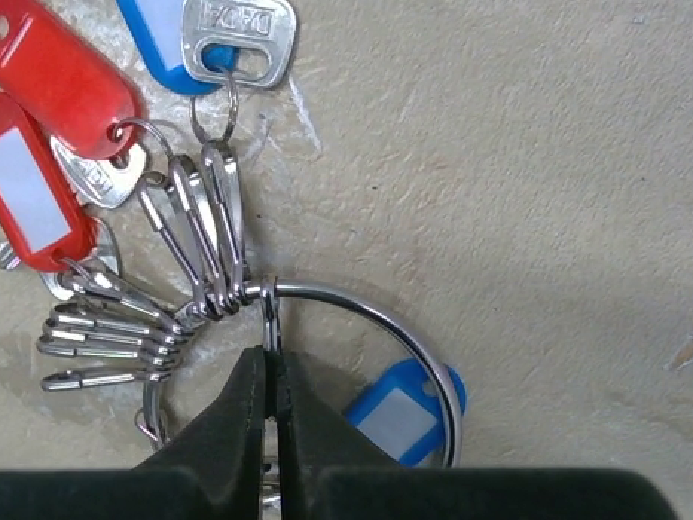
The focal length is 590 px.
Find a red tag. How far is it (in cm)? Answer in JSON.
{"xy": [55, 75], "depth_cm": 14.1}
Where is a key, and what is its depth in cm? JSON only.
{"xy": [237, 11], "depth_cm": 12.9}
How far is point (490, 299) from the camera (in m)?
0.14
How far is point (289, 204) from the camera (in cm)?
14.1
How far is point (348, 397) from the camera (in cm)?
15.3
